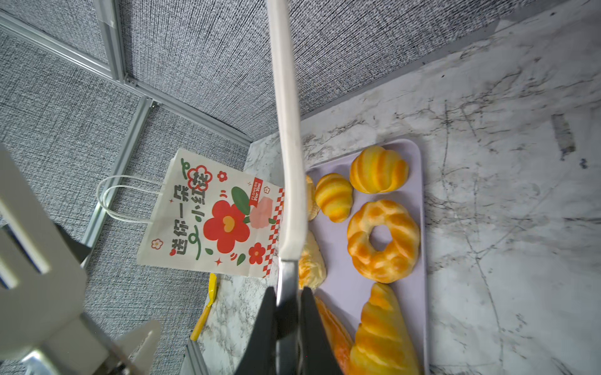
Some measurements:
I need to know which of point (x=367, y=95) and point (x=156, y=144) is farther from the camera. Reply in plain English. Point (x=156, y=144), I'd say.
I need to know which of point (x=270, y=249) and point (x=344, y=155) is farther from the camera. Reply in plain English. Point (x=270, y=249), I'd say.
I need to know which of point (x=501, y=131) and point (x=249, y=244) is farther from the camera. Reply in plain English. Point (x=249, y=244), I'd say.
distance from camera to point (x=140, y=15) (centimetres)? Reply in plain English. It's roughly 44.2cm from the lens.
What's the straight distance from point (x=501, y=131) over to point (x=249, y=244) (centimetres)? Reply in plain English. Straight line: 45.9cm.
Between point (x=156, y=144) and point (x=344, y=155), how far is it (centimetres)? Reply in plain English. Somewhere around 66.0cm.
